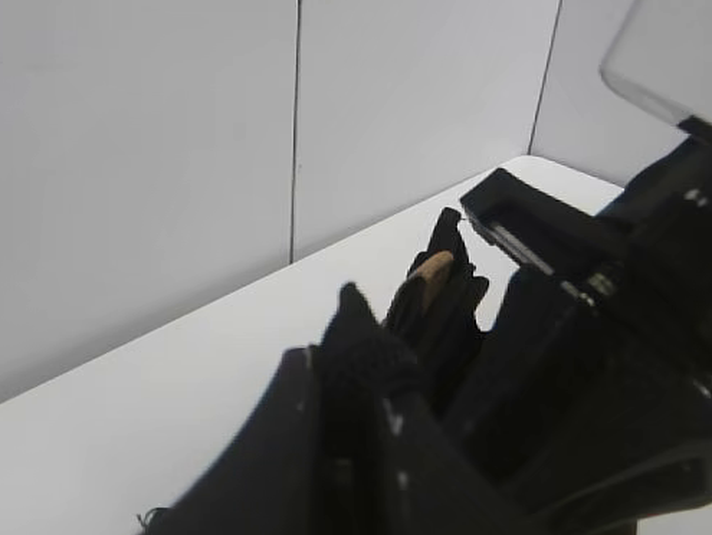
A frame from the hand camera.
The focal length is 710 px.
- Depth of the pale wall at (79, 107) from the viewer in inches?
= 15.3
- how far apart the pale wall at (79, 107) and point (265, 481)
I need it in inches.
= 14.2
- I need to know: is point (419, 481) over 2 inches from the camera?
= Yes.
